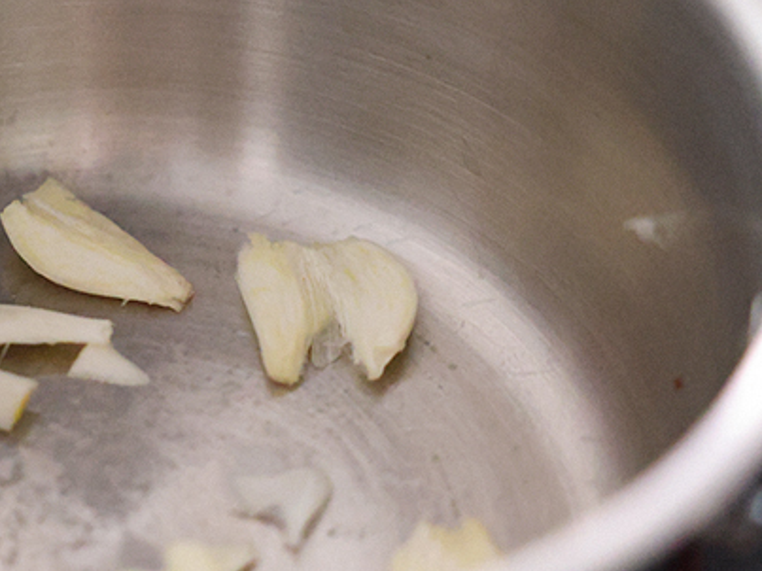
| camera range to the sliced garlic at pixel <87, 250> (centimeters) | 32 |
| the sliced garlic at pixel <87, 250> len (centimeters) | 3 |
